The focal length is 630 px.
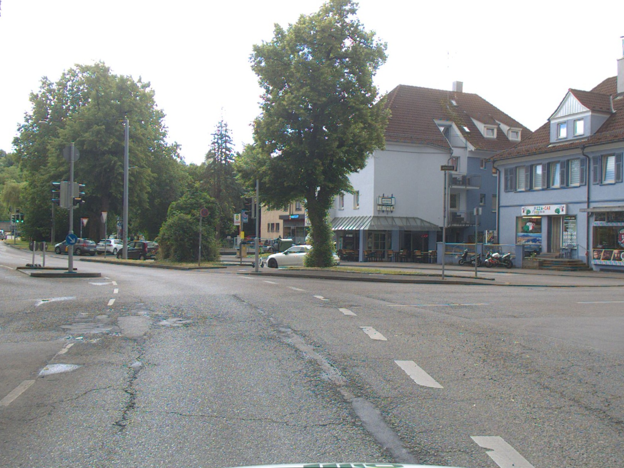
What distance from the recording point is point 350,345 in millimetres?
8989

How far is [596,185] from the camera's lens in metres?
37.5

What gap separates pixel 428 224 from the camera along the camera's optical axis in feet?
162

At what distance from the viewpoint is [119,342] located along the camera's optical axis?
9.45 meters

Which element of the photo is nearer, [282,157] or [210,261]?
[282,157]

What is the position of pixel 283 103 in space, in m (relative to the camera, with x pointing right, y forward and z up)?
(-1.25, 27.64, 5.47)

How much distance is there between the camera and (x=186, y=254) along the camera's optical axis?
35489 millimetres

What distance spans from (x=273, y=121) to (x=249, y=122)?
3.83 ft

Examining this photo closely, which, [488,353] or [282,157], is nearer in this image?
[488,353]

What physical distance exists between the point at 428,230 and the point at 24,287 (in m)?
35.8

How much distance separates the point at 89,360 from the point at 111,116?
58236 millimetres

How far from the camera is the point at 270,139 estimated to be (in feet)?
89.3

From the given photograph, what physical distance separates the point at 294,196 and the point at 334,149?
2816 mm

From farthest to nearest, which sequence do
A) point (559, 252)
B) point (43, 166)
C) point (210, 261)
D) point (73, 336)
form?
1. point (43, 166)
2. point (559, 252)
3. point (210, 261)
4. point (73, 336)

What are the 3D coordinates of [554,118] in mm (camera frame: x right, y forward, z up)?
(15876, 40965, 7207)

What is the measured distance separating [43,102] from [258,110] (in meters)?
57.8

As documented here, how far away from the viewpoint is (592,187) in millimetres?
37784

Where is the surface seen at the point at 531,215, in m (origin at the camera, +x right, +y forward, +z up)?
(14.92, 42.56, 1.18)

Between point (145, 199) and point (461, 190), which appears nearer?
point (461, 190)

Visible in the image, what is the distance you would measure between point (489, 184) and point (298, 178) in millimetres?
26554

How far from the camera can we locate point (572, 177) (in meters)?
39.6

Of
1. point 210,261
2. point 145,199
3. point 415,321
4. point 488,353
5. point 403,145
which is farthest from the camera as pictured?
point 145,199

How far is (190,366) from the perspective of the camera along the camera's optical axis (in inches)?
296
